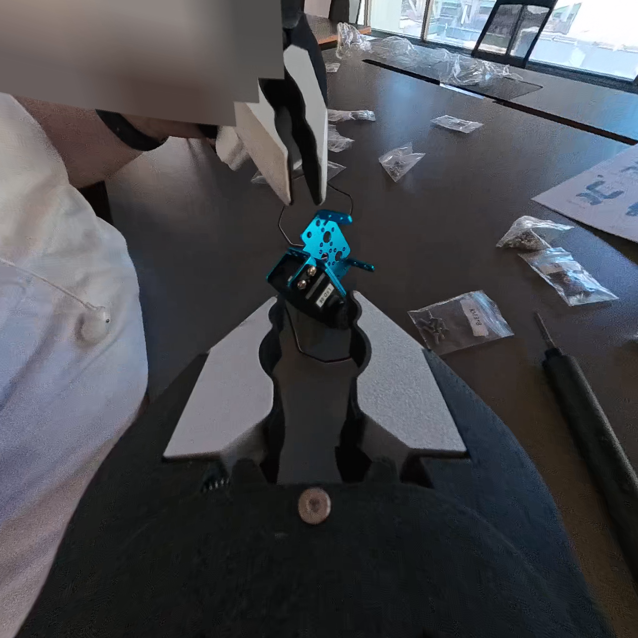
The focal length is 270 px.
Q1. What depth does the camera see the spot at pixel (425, 20) at, in cm?
A1. 331 cm

Q2. What depth does the camera see the spot at pixel (582, 617) at, in cm?
A2. 4 cm

Q3. What depth does the camera see the spot at pixel (334, 59) at, in cm?
A3. 64 cm

Q4. What depth does the camera see the spot at pixel (309, 243) at, in cm?
A4. 17 cm

Q5. What depth does the camera see the spot at pixel (335, 14) at, in cm?
A5. 263 cm

Q6. What depth does the camera see the spot at pixel (411, 292) at, in cm?
A6. 22 cm

Q7. Work out how far the spot at pixel (164, 191) is from the camera's viewpoint. Use cm.
A7. 33 cm

